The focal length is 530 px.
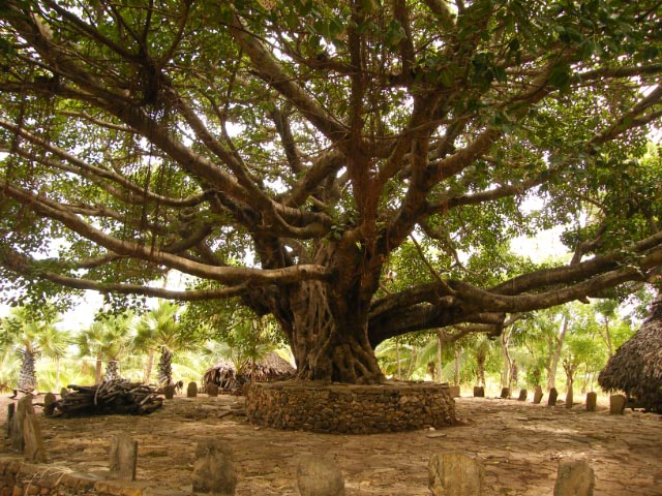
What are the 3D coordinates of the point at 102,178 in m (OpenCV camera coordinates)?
(-3.42, -1.05, 8.01)

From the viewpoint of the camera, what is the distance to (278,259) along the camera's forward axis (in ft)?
37.1

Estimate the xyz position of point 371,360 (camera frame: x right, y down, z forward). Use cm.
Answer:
(80, 221, 1049)

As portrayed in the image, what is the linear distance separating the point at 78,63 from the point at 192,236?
470 centimetres

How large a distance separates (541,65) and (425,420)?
607cm

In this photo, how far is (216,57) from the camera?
6535mm

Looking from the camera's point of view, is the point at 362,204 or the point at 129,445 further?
the point at 362,204

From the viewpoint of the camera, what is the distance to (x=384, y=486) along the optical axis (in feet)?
18.1

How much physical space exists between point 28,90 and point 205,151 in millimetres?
3572

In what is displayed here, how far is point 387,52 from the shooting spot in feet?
17.8

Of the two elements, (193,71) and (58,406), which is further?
(58,406)

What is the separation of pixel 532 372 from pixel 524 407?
22298 mm

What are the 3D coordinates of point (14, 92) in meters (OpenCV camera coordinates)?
(-3.17, -1.56, 5.35)

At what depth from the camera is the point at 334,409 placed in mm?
9141

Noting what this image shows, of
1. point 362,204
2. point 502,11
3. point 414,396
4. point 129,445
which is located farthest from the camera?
point 414,396

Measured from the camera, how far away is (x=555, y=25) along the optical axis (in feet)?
12.2

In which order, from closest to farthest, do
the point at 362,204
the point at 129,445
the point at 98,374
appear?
the point at 129,445 → the point at 362,204 → the point at 98,374

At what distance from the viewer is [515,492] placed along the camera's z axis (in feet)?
17.3

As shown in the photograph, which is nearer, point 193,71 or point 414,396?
point 193,71

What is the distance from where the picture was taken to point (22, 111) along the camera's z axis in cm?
446

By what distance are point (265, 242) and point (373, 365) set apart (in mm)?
3325

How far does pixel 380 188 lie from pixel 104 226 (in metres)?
7.43

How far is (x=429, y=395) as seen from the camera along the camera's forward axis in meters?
9.72
